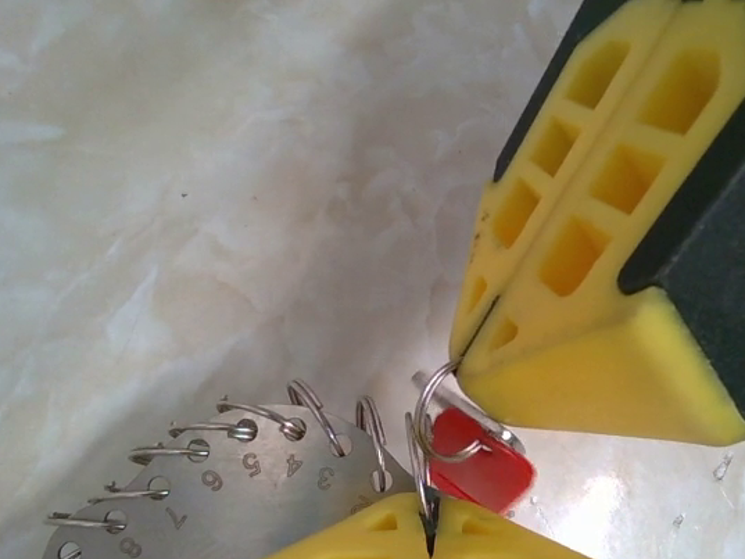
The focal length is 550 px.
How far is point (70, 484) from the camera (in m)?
0.12
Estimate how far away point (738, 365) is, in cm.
6.7
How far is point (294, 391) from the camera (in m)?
0.14
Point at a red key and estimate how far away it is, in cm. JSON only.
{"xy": [494, 477], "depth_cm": 12.7}
